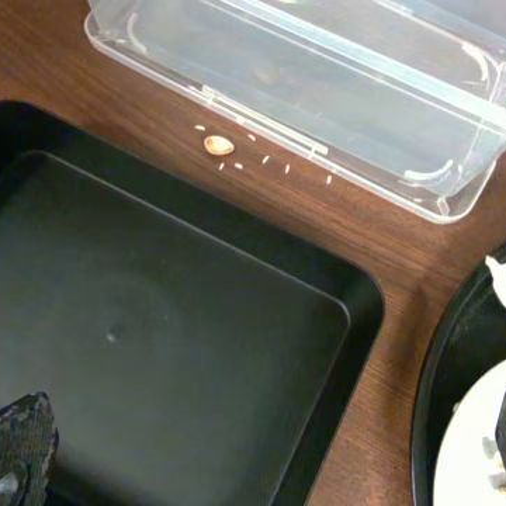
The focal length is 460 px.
Operator: Sliding the small black tray at <481, 336> straight sideways out of the frame, which way is the shorter trip, right or left?
(a) right
(b) left
Robot: a
Operator: Moving sideways, through which edge could the small black tray at <481, 336> leave the frame after the shorter trip: left or right?
(a) right
(b) left
Robot: a
